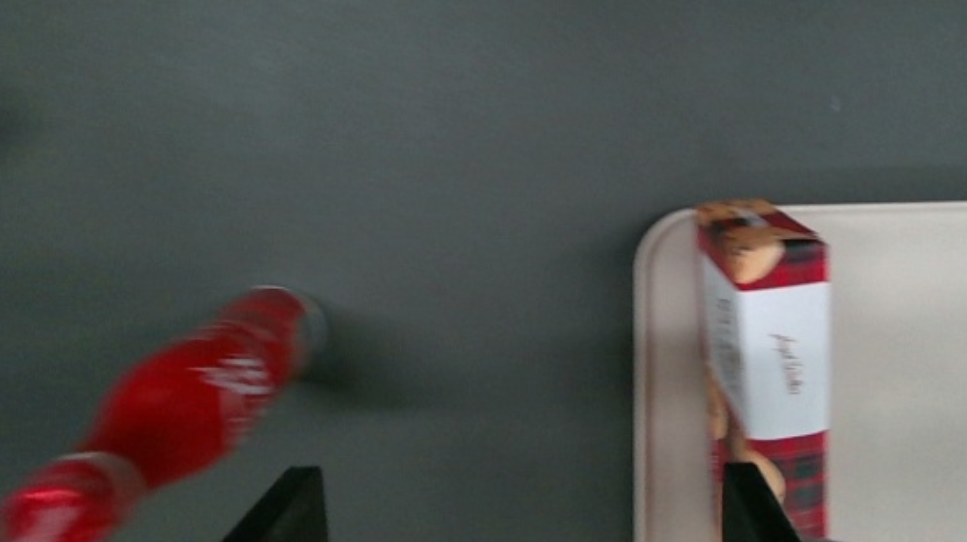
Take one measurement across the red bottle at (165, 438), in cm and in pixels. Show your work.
Actual span ≈ 4.8 cm
Opposite edges: (121, 377), (191, 474)
Span in pixels = √((191 − 121)² + (474 − 377)²) = 120 px
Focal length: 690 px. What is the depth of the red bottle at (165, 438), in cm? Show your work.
Depth = focal length × actual span ÷ span in pixels = 690 × 4.8 ÷ 120 = 27.6 cm
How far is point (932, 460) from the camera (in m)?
0.43
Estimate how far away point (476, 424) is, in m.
0.42
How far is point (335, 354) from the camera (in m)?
0.40
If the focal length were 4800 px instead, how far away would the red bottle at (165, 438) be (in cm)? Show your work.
Depth = focal length × actual span ÷ span in pixels = 4800 × 4.8 ÷ 120 = 192.0 cm
